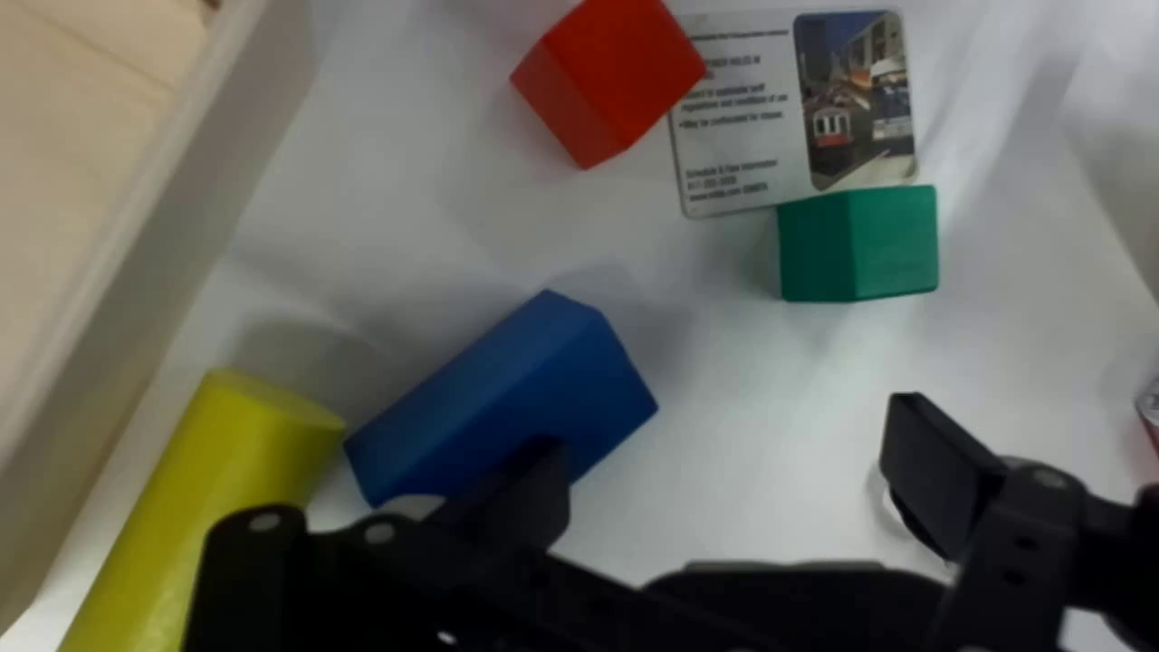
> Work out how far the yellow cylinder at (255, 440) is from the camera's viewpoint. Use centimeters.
Around 12.4 cm
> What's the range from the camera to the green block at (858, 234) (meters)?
Around 0.168 m
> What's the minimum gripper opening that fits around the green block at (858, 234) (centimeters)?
Around 2.8 cm
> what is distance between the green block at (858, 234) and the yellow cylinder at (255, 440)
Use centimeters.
Around 14.6 cm
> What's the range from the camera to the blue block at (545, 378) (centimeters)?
Around 14.1 cm
